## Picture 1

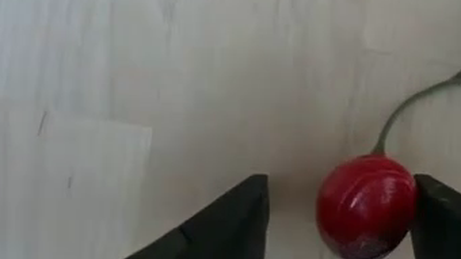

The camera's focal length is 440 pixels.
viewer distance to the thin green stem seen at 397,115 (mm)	104
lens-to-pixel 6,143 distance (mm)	112
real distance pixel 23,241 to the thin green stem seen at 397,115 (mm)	96
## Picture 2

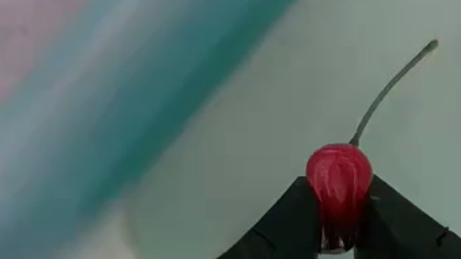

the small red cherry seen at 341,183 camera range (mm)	93
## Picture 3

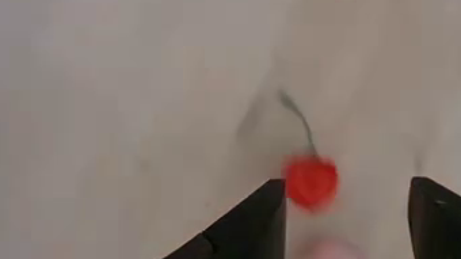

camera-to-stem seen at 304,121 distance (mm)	209
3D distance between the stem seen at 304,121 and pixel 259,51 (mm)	40
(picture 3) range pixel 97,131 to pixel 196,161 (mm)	45
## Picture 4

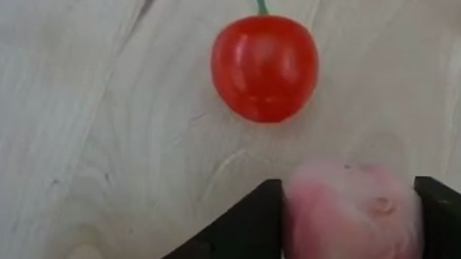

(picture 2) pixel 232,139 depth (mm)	132
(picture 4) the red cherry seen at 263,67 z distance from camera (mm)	99
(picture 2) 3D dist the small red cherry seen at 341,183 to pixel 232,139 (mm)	46
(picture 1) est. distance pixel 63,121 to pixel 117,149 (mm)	14
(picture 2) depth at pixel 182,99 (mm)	133
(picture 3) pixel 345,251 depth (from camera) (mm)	196
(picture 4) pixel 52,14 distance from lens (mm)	119
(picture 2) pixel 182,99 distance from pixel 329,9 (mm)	51
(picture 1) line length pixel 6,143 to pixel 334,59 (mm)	81
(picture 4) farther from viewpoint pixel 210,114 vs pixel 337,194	pixel 210,114
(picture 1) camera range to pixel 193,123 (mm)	108
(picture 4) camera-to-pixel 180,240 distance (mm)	113
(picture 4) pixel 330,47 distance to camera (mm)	117
